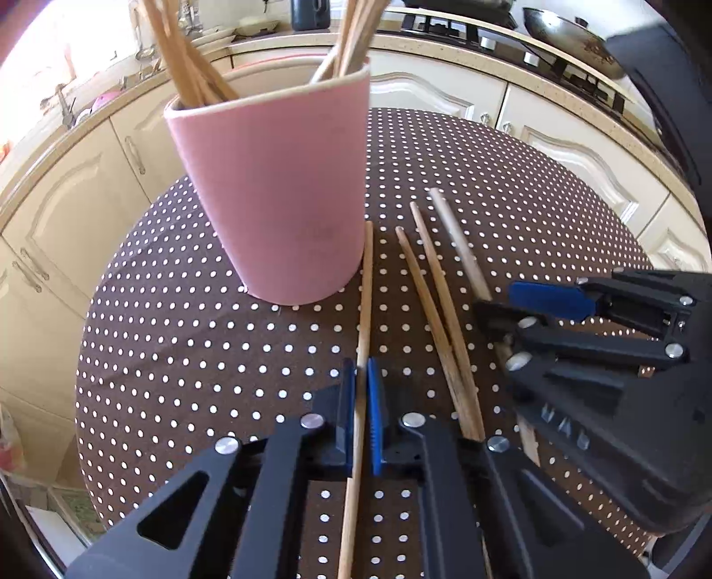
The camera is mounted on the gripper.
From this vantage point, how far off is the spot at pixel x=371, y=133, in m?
Roughly 0.251 meters
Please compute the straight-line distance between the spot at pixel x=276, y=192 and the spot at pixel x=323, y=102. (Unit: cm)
Roughly 3.4 centimeters
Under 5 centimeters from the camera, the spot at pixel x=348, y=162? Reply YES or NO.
NO
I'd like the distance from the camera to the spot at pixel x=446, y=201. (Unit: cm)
Roughly 19.4 centimeters
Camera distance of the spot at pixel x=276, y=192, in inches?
Roughly 3.3 inches
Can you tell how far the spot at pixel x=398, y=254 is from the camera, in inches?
Roughly 6.5 inches
